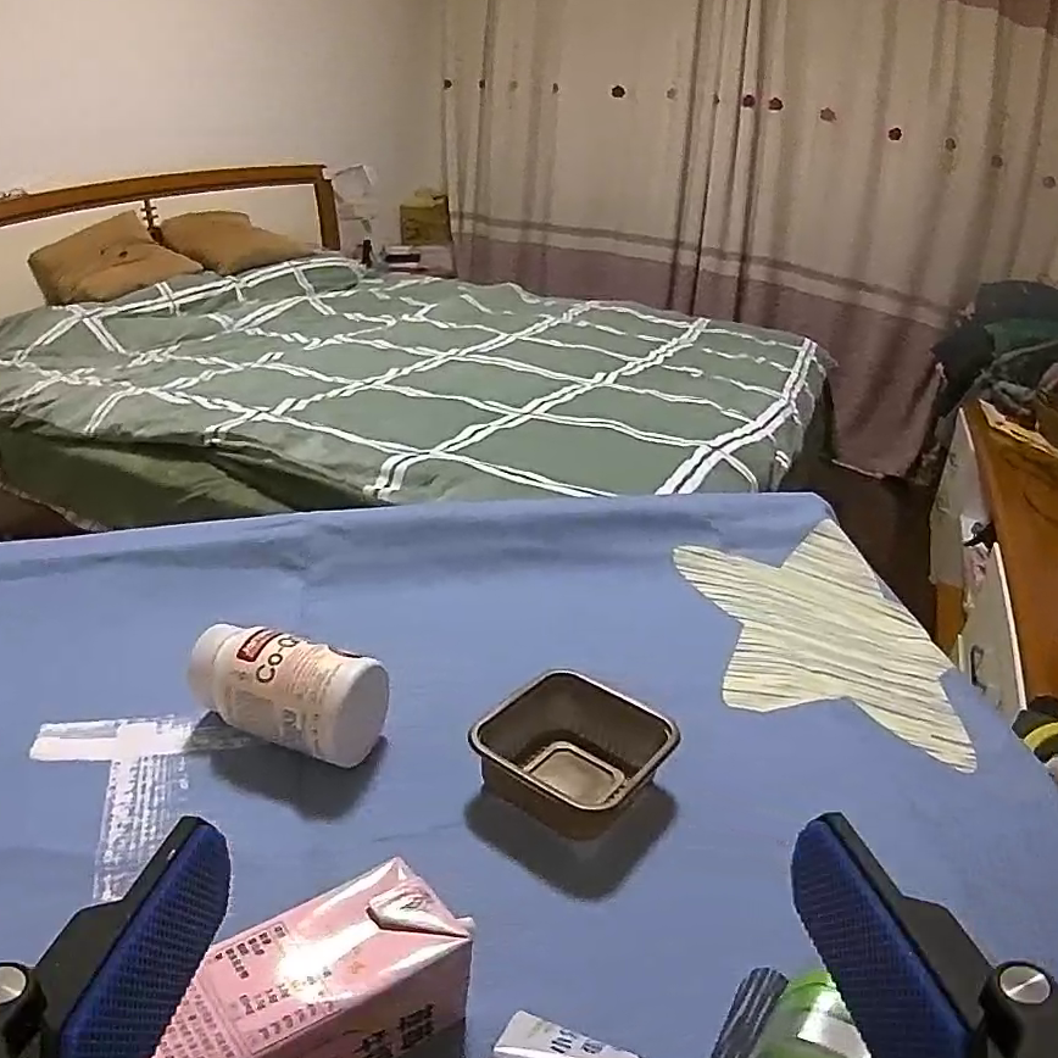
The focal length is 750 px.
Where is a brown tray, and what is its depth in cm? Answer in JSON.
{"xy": [574, 755], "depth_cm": 32.3}
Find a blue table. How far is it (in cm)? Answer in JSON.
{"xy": [386, 582], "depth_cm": 42.5}
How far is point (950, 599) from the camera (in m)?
1.455
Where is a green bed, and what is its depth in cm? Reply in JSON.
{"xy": [386, 386], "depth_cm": 134.9}
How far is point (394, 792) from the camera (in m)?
0.297
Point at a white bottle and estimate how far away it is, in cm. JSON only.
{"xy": [289, 675], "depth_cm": 28.9}
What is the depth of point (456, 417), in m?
1.196
